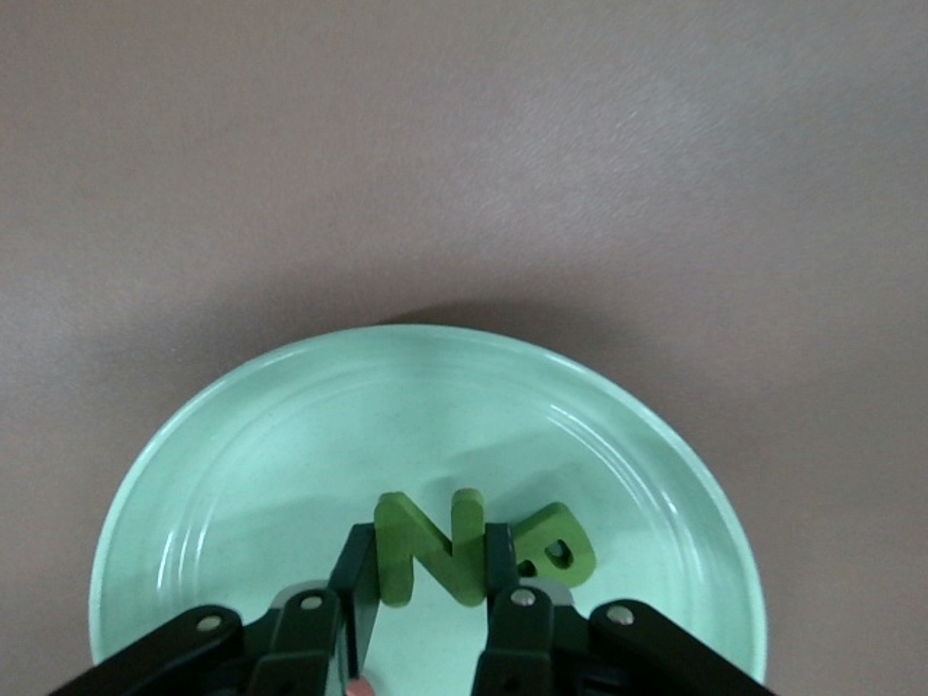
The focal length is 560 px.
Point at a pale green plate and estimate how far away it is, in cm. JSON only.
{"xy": [237, 508], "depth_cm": 18.1}
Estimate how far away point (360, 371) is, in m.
0.17
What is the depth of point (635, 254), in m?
0.17
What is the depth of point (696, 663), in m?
0.09
